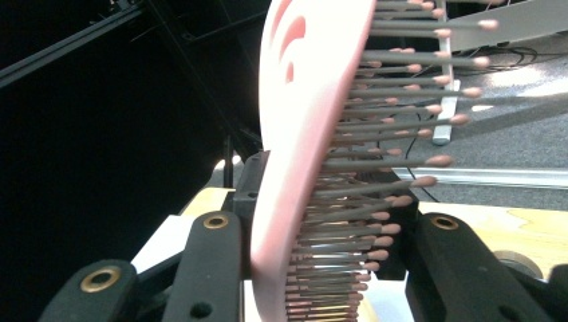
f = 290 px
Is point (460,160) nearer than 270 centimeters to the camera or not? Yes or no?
Yes.
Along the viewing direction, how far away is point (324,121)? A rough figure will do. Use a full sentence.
Point (324,121) is at a depth of 5 centimeters.
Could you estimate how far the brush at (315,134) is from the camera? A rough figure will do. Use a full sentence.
The camera depth at the brush at (315,134) is 5 centimeters.
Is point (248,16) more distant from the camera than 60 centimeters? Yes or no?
Yes.
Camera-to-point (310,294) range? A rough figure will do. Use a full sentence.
Relative to the camera, point (310,294) sits at a depth of 8 centimeters.
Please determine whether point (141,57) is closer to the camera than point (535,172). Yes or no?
No.
